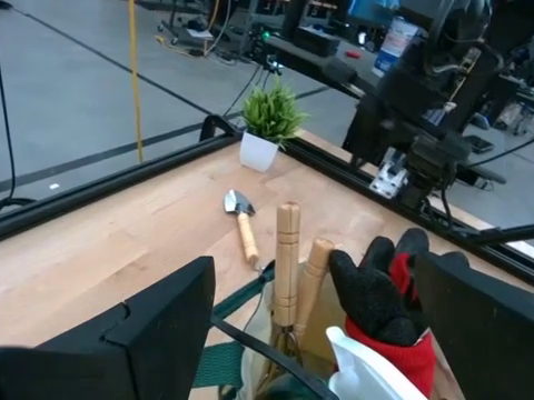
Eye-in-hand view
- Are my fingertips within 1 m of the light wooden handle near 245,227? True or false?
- true
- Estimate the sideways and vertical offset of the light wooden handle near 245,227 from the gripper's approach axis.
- 0.059 m left, 0.153 m down
